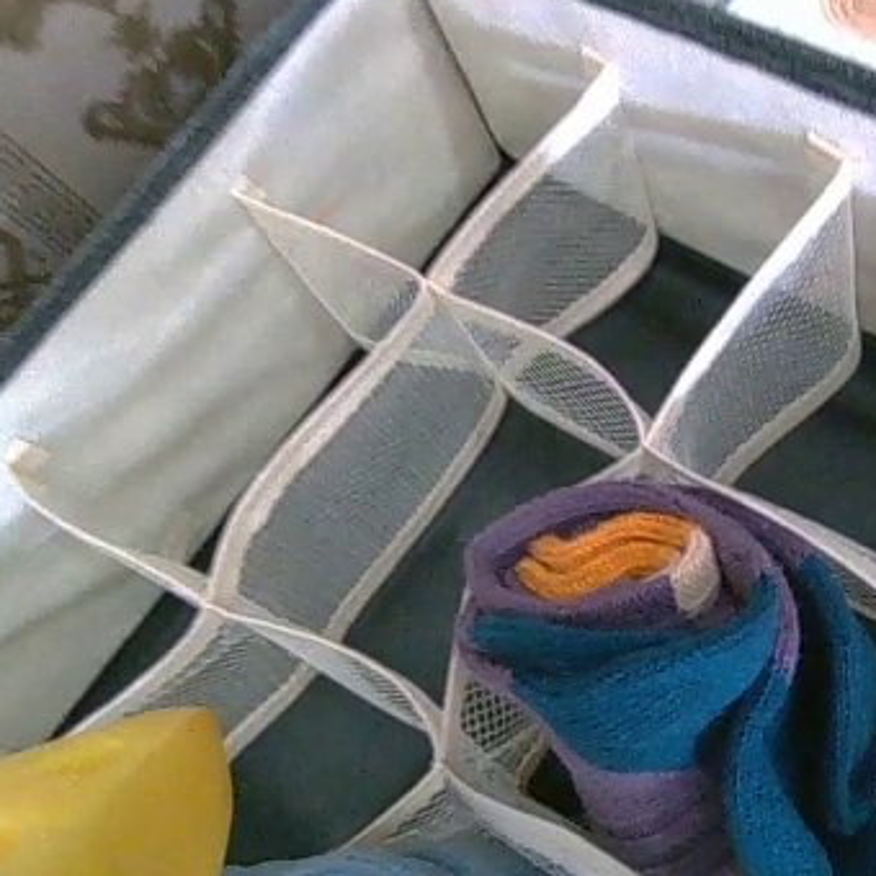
The purple sock @ x=635, y=668 is the target; the vertical direction the grey fabric box @ x=117, y=359 needs to travel in the image is down.
Against the purple sock @ x=635, y=668, in depth from the camera, the grey fabric box @ x=117, y=359 is farther.
The purple sock @ x=635, y=668, as compared with the grey fabric box @ x=117, y=359, is found further to the right in the image.
